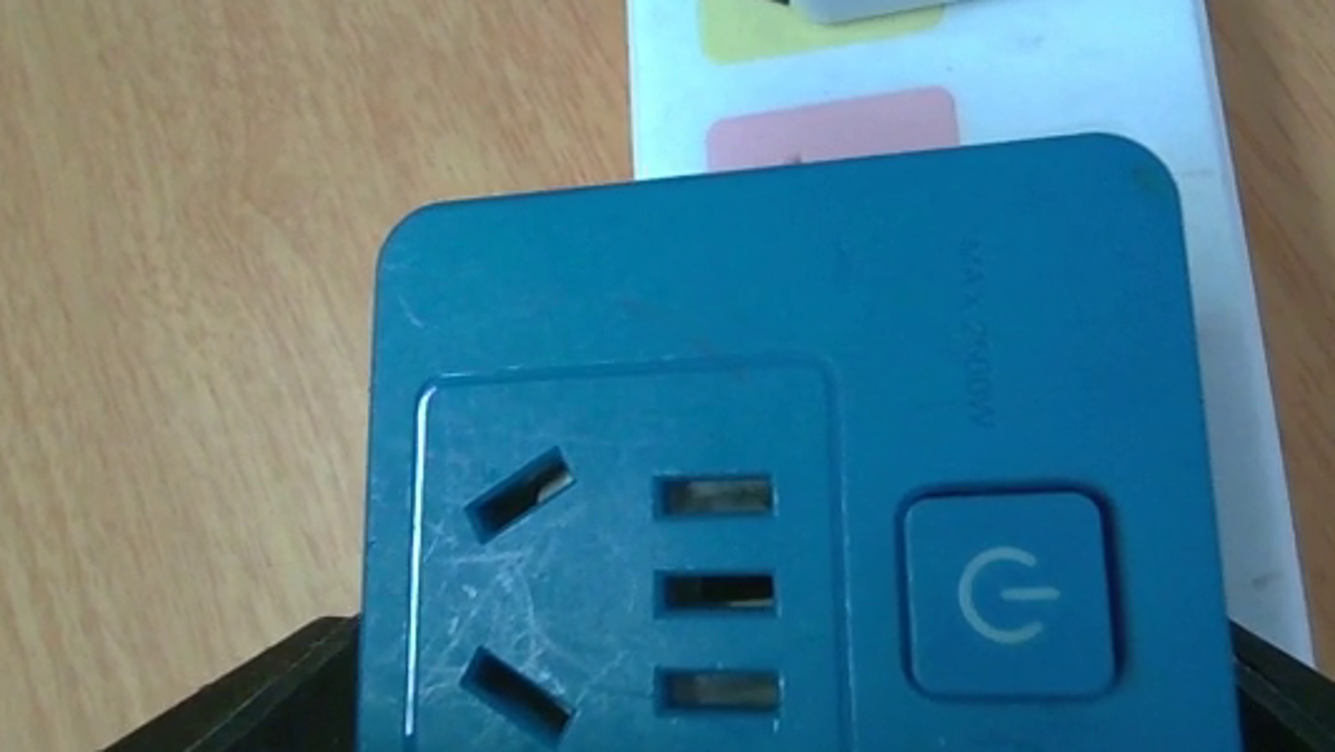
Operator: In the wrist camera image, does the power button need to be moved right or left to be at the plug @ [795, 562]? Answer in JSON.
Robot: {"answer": "left"}
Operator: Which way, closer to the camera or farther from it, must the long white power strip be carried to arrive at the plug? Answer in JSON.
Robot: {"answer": "closer"}
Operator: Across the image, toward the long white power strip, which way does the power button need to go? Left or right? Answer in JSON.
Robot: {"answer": "left"}
